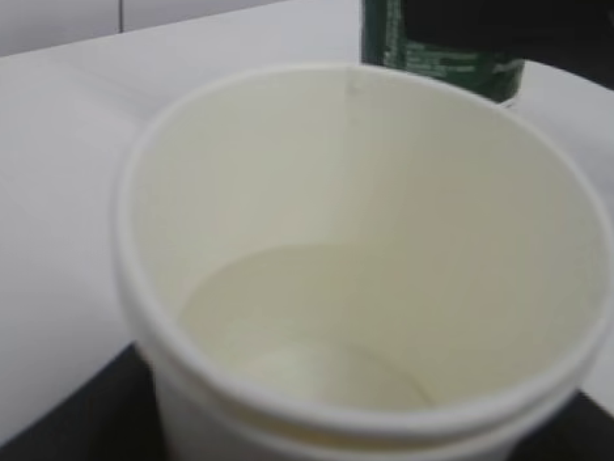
How far away does the surface at (87, 456) sit from the point where this was shot?
[A] 16.6 cm
[B] 8.1 cm
[C] 4.0 cm
B
How far away does the cup at (363, 294) sit from the point where this was shot?
[A] 4.8 cm
[B] 13.9 cm
[C] 8.2 cm
[D] 2.8 cm
B
How far away does the surface at (541, 34) sit from the point where this was shot?
[A] 17.6 cm
[B] 37.5 cm
[C] 8.3 cm
A
How far away does the surface at (568, 253) sit from the point where this was shot?
[A] 4.5 cm
[B] 9.7 cm
[C] 20.7 cm
B
